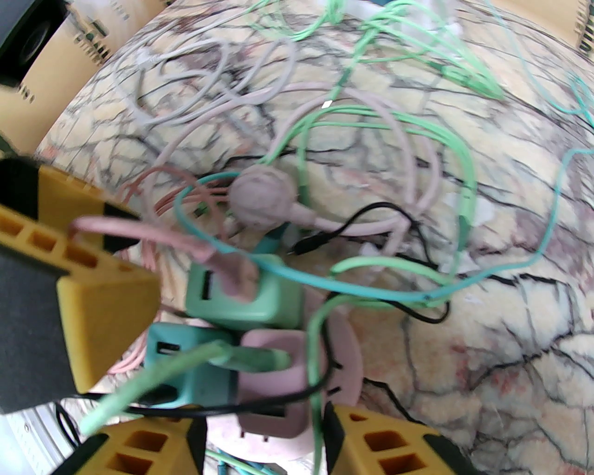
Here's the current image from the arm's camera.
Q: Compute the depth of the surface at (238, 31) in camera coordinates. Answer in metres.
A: 0.319 m
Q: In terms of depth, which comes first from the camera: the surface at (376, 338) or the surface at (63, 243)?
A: The surface at (63, 243)
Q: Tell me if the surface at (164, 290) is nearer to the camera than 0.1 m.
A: No
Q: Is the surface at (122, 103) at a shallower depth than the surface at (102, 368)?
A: No
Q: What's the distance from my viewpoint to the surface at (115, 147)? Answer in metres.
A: 0.304 m
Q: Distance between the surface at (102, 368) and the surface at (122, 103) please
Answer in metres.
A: 0.375 m
